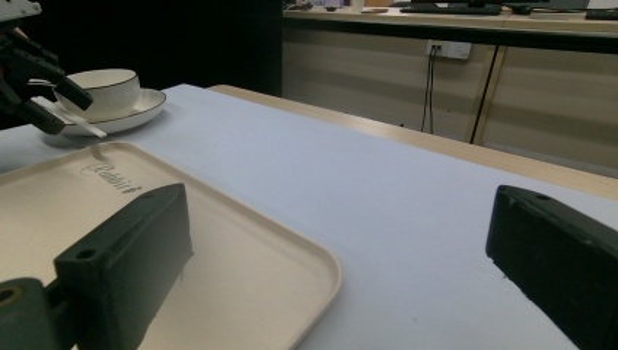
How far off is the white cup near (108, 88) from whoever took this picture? 17.2 in, roughly.
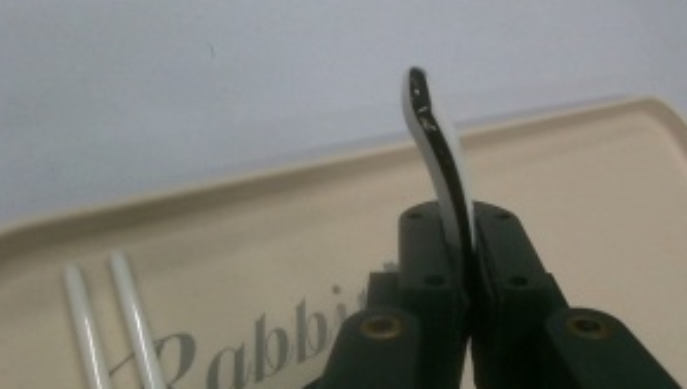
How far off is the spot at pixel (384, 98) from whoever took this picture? 8.4 in, roughly.
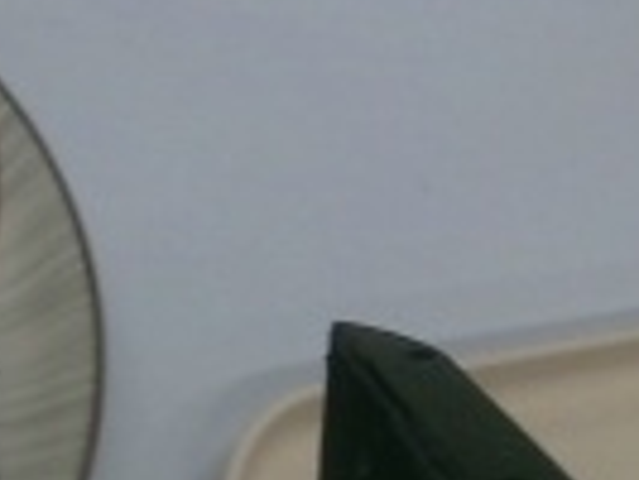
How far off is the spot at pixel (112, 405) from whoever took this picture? 8.1 in, roughly.
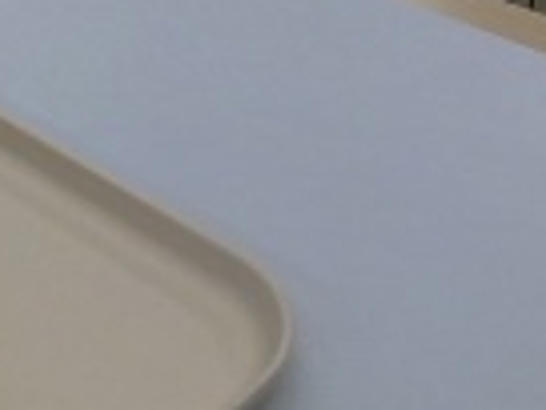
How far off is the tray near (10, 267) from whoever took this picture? 9.6 in, roughly.
